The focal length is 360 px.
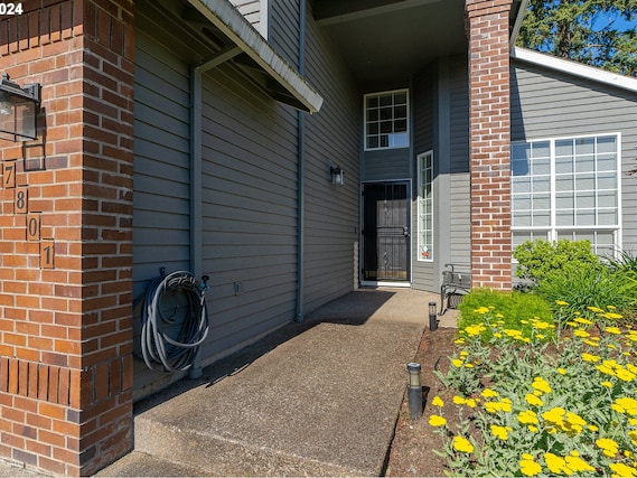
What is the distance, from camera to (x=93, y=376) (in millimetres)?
1788

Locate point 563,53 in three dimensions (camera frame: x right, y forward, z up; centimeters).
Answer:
(935, 1331, 709)

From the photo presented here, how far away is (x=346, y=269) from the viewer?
6627 mm

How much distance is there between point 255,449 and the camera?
1785 mm

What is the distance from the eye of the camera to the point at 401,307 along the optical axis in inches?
200

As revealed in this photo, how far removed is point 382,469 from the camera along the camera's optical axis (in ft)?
5.44

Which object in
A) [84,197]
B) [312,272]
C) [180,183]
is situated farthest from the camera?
[312,272]

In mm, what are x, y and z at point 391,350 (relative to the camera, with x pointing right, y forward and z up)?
(649, 3154, -993)

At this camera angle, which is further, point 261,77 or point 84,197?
point 261,77

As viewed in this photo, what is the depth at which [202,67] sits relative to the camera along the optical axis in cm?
278

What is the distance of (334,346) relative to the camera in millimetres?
3343

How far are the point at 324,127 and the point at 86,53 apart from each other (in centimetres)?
404

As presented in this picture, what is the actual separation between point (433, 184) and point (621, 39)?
12.6 metres

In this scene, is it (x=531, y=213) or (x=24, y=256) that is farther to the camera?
(x=531, y=213)

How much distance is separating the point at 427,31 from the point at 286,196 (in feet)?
12.1

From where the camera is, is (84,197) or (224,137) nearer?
(84,197)

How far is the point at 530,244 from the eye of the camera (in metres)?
4.65

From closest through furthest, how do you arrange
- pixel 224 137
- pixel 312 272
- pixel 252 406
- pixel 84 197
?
pixel 84 197 → pixel 252 406 → pixel 224 137 → pixel 312 272

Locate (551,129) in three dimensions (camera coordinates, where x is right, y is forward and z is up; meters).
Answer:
(3.75, 5.63, 1.77)

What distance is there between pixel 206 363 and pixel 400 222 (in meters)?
5.09

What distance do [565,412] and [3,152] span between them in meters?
3.17

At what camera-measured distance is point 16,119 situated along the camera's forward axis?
1.84 m

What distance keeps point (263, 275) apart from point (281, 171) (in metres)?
1.26
